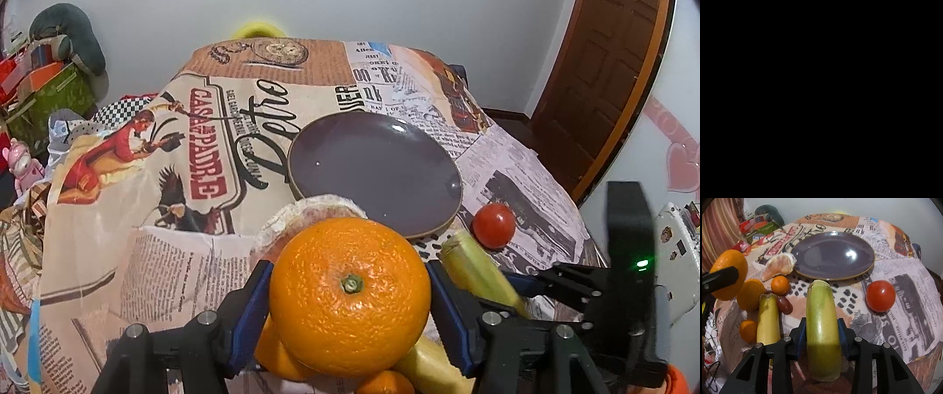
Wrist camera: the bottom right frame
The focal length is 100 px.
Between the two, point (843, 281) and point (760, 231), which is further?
point (760, 231)

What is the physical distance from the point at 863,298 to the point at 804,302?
0.315ft

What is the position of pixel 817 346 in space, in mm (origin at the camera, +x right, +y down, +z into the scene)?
(-5, 48, 82)

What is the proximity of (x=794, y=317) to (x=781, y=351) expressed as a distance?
0.250ft

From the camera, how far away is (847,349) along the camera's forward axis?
68mm

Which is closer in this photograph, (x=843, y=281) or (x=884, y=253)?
(x=843, y=281)

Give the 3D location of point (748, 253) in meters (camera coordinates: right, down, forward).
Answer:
(-0.294, -0.170, 0.277)

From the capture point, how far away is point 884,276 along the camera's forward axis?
168 millimetres

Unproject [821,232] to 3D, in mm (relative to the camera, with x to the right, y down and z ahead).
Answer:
(-3, -188, 248)

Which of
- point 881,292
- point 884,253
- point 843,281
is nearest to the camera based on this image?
point 881,292

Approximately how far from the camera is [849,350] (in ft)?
0.219

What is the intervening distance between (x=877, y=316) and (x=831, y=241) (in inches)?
8.47

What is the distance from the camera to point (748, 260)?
0.266 metres

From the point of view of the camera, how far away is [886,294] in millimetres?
111

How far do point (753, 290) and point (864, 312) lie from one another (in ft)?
0.597

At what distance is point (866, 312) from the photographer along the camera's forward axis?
138 millimetres

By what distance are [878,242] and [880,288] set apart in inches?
8.45

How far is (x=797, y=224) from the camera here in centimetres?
38.6

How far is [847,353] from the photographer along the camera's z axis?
6.6 cm

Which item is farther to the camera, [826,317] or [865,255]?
[865,255]

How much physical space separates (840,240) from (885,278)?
15.3cm

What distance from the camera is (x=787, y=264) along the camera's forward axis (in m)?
0.159

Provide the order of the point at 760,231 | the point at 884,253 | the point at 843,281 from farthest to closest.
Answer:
the point at 760,231
the point at 884,253
the point at 843,281
